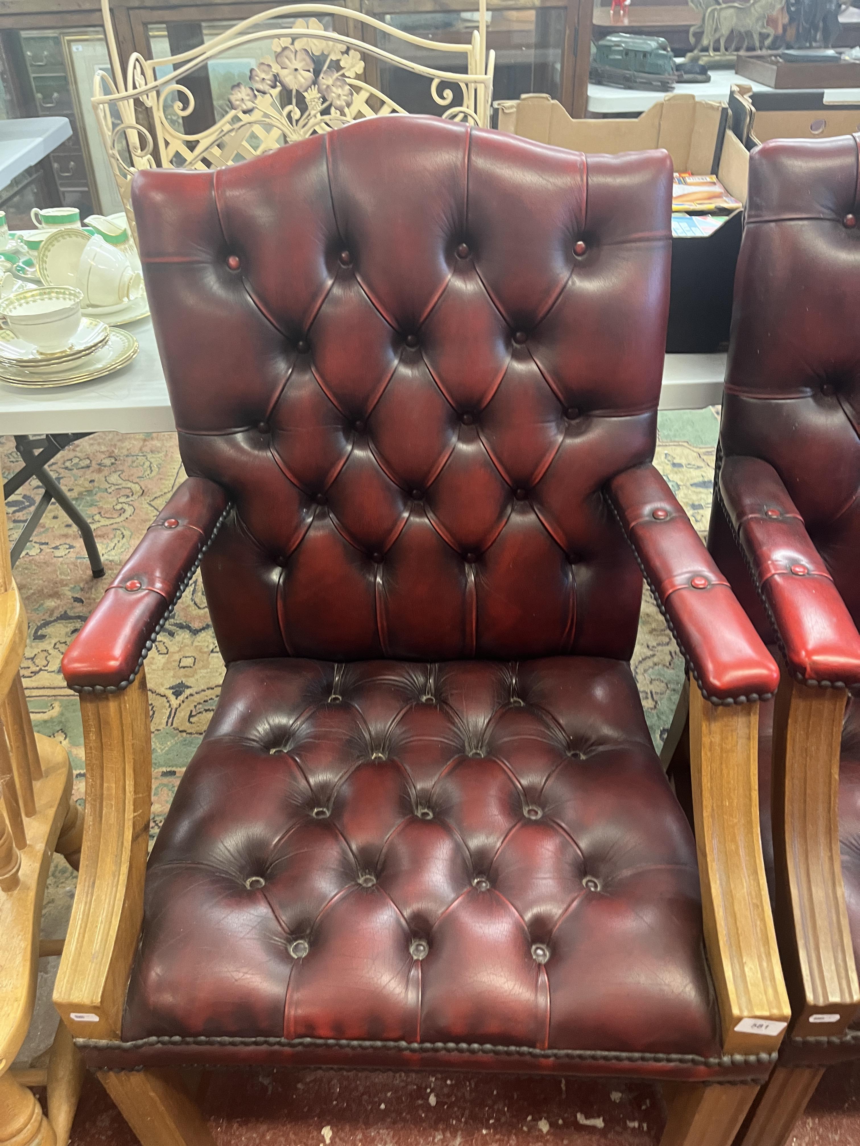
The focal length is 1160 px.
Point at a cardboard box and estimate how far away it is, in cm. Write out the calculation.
Position in the image: (689, 154)
Edge pixels: (538, 94), (731, 321)
Span in pixels = sqrt((731 - 538)^2 + (321 - 94)^2) = 298 px
Real span: about 41.4 cm
Depth = focal length * real span / span in pixels = 1160 * 41.4 / 298 = 161.2 cm
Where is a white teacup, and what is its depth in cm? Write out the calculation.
Position in the image: (107, 275)
Edge pixels: (86, 245), (124, 301)
Span in pixels = sqrt((124 - 86)^2 + (301 - 245)^2) = 68 px
Real span: about 8.4 cm
Depth = focal length * real span / span in pixels = 1160 * 8.4 / 68 = 143.3 cm
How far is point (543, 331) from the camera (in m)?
1.147
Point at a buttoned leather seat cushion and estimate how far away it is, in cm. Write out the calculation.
Position in the image: (425, 868)
Edge pixels: (150, 858), (696, 872)
Span in pixels = sqrt((696 - 150)^2 + (872 - 858)^2) = 546 px
Real span: about 49.9 cm
Depth = focal length * real span / span in pixels = 1160 * 49.9 / 546 = 106.0 cm
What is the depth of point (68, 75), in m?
2.545
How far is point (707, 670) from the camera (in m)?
0.959
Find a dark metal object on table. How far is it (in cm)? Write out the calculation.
Position in the image: (633, 62)
Edge pixels: (592, 57), (674, 66)
Span in pixels = sqrt((674 - 592)^2 + (66 - 57)^2) = 82 px
Real span: about 17.7 cm
Depth = focal length * real span / span in pixels = 1160 * 17.7 / 82 = 250.4 cm
